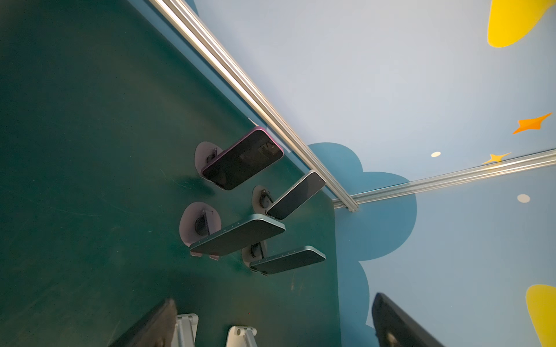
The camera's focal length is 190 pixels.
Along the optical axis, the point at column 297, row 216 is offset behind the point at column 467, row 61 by 24.5 centimetres.
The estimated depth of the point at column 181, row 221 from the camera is 33.2 centimetres.
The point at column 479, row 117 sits 49.6 centimetres from the camera.
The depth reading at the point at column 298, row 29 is 35.9 centimetres.
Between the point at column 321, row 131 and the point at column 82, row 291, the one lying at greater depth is the point at column 321, row 131.
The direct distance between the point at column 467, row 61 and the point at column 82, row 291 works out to 71.6 centimetres.
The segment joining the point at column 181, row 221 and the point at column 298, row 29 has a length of 38.7 centimetres.
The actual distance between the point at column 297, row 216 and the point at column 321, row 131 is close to 25.7 centimetres.
